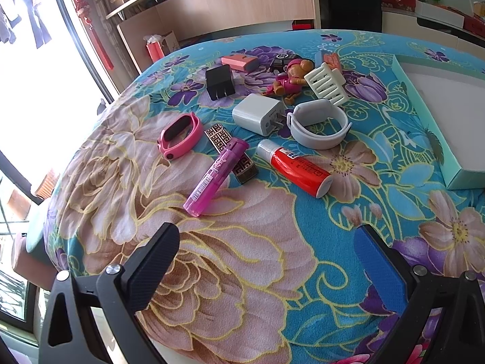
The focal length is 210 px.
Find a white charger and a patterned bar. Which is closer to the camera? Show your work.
White charger: pixel (257, 113), depth ≈ 21.1 cm
Patterned bar: pixel (245, 170), depth ≈ 18.4 cm
Compare the depths: 18.4 < 21.1
Closer: patterned bar
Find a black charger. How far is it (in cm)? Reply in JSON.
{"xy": [220, 81], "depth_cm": 27.6}
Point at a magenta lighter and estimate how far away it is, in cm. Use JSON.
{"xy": [214, 176], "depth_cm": 17.7}
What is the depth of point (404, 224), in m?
0.133
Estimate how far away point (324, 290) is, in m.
0.120
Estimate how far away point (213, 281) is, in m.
0.137
